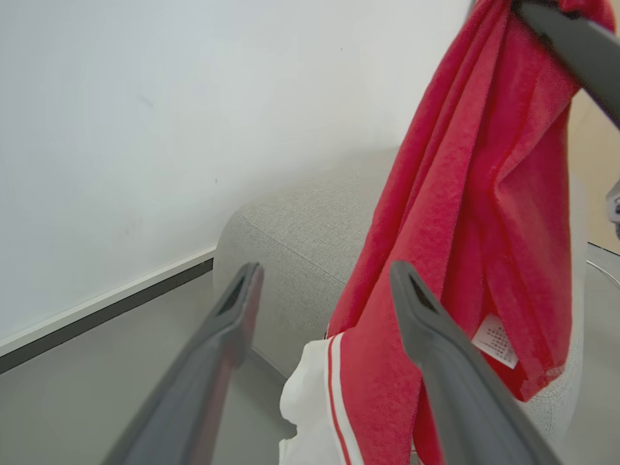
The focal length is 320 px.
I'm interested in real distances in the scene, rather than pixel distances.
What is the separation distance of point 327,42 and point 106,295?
79.2cm

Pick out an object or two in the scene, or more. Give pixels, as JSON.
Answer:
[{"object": "white label", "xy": [495, 340]}]

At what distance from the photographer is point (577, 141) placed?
1269 millimetres

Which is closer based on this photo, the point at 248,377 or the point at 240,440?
the point at 240,440

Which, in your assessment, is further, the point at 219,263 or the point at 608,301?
the point at 608,301

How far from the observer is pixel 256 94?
0.728 metres

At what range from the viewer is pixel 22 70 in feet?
1.375

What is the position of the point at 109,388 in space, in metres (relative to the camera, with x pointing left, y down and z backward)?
(0.370, 0.288, -0.566)

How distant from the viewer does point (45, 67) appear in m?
0.436

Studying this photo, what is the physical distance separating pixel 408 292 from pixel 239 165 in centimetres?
74.8

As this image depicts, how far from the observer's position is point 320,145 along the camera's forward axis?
39.12 inches

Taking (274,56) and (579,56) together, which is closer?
(579,56)

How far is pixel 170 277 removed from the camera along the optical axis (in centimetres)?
77.3

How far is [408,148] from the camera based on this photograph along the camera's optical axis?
0.177 m

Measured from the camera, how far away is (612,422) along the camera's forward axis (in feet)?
2.115

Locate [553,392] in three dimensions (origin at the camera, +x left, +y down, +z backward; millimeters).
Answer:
(-272, 179, -326)

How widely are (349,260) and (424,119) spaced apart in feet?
0.930

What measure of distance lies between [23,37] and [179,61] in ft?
0.729
